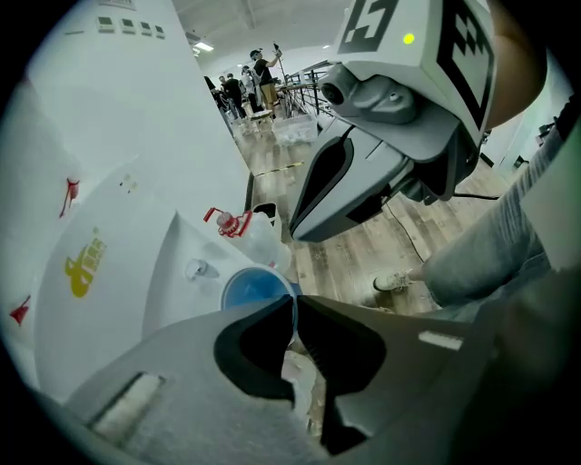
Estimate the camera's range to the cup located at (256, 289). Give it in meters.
~0.136 m.
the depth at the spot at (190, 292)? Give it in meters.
~0.184 m.
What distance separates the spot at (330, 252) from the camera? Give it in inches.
~33.6 in.
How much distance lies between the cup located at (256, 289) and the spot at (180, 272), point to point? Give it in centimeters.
~14.5 cm.
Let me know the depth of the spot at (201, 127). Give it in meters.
~0.619 m.
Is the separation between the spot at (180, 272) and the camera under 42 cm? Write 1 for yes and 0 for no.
1
